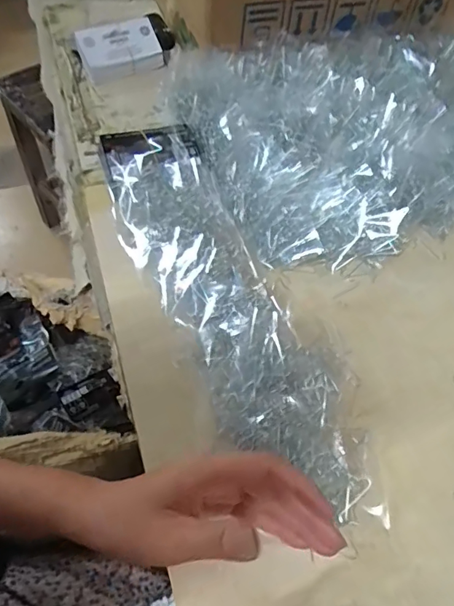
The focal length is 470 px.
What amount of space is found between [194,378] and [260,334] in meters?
0.063

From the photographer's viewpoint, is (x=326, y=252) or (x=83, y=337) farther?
(x=83, y=337)

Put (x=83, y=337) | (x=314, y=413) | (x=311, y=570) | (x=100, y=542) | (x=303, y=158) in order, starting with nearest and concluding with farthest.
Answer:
(x=100, y=542) → (x=311, y=570) → (x=314, y=413) → (x=303, y=158) → (x=83, y=337)

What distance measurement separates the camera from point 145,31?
23.63 inches

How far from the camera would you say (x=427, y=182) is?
0.475 metres

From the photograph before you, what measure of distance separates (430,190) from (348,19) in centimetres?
26.9

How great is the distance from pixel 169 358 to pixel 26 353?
0.748 ft

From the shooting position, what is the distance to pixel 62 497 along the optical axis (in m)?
0.281

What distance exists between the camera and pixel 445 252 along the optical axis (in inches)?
18.77

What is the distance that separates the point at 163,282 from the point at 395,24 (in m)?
0.473

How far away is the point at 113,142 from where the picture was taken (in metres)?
0.481

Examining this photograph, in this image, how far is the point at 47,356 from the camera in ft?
1.734

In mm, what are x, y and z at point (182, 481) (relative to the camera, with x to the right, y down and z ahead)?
(-24, 96, 255)

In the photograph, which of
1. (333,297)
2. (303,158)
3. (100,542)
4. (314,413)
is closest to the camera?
(100,542)

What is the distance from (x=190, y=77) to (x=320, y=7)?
0.189 m

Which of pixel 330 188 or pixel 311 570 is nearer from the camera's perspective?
pixel 311 570

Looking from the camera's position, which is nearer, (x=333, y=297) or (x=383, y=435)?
(x=383, y=435)

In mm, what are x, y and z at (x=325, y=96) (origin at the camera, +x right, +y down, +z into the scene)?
(109, -229, 524)

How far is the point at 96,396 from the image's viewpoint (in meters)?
0.513

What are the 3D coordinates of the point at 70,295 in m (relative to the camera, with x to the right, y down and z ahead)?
(-0.183, -0.008, 0.551)

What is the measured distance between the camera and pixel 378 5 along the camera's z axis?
1.915 ft

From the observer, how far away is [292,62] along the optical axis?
0.544 meters

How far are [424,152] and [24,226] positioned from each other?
3.875 ft
